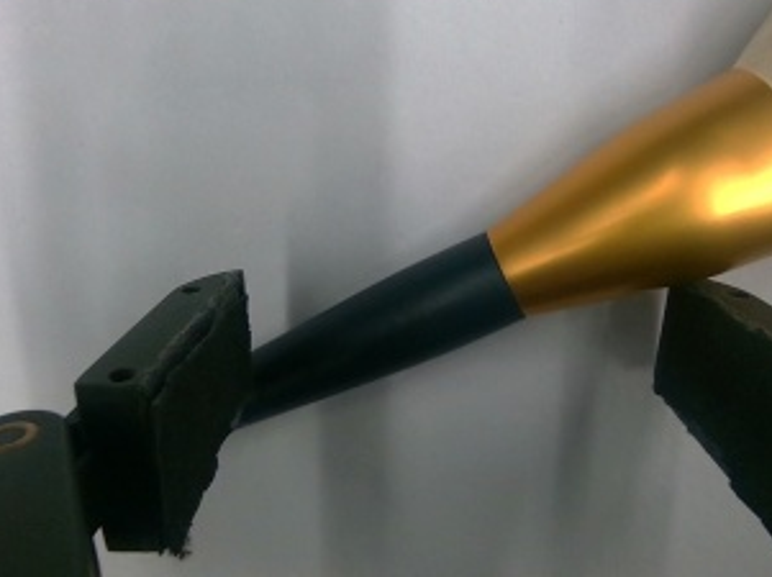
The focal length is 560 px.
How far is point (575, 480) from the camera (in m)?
0.120
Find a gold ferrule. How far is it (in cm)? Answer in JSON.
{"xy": [670, 193], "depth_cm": 7.6}
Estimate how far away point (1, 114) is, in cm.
11.6
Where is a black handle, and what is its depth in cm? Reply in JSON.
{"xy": [401, 329], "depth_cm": 9.0}
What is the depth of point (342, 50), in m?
0.107
